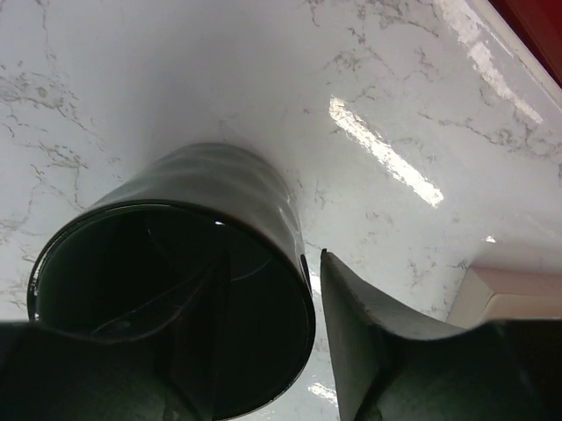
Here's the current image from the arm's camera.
### How far sideways must you move the gripper to be aligned with the mug seen at (202,228), in centimeters? A rough figure will do. Tell me briefly.
Estimate: 4 centimeters left.

### The mug seen at (202,228) is how far from the camera, in centimeters? A rough figure will do. Tell me briefly.
The camera is 18 centimeters from the mug seen at (202,228).

